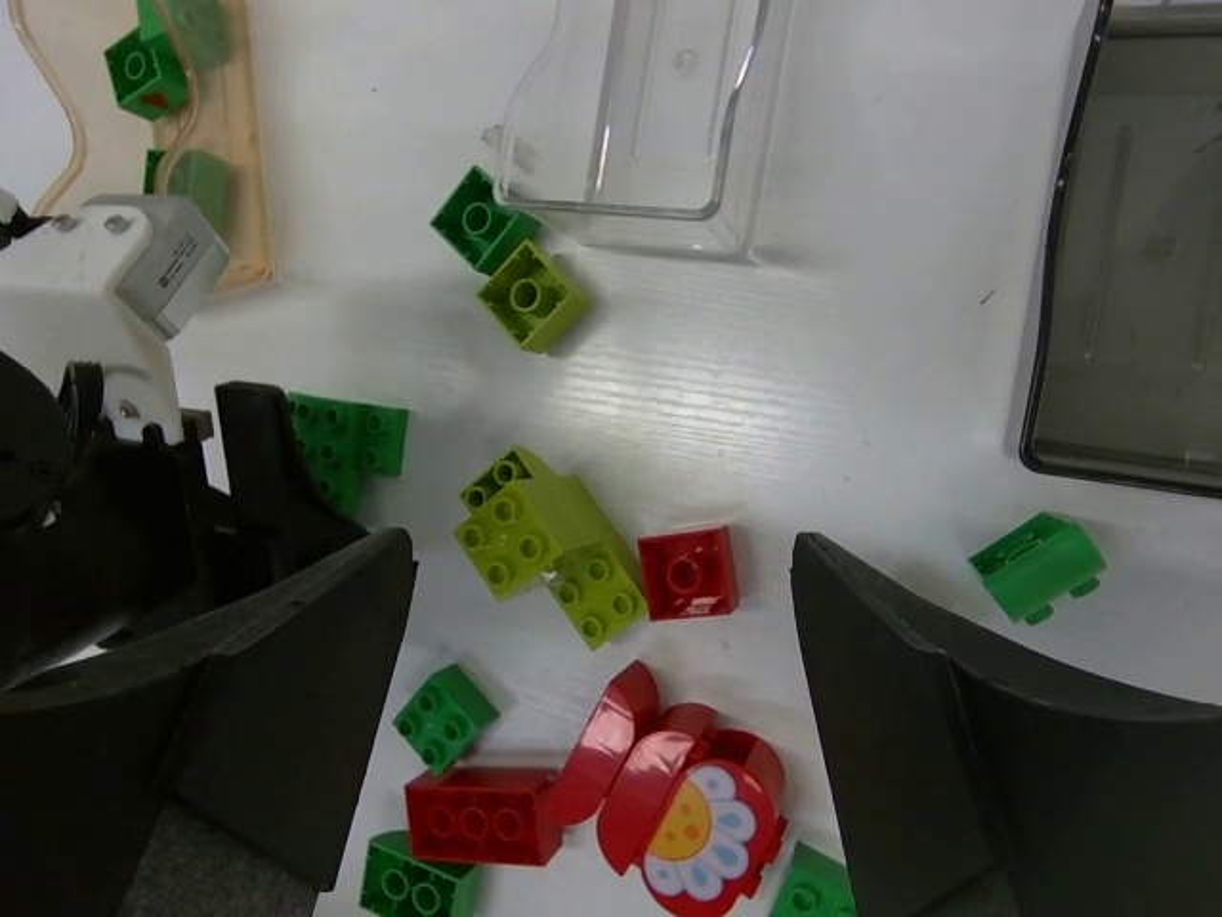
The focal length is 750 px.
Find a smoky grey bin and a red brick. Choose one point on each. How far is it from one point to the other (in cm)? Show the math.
Smoky grey bin: at (1146, 287), depth ≈ 24.6 cm
Red brick: at (688, 568), depth ≈ 28.3 cm
Offset in the image plane ≈ 17.9 cm
Depth offset = 28.3 - 24.6 = 3.7 cm
Distance = √(offset in the image plane² + depth offset²) = √(17.9² + 3.7²) = 18.3 cm
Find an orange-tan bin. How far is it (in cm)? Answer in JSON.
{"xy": [249, 232], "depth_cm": 36.8}
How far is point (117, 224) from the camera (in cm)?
21.9
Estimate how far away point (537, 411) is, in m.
0.32
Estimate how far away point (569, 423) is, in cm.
31.7
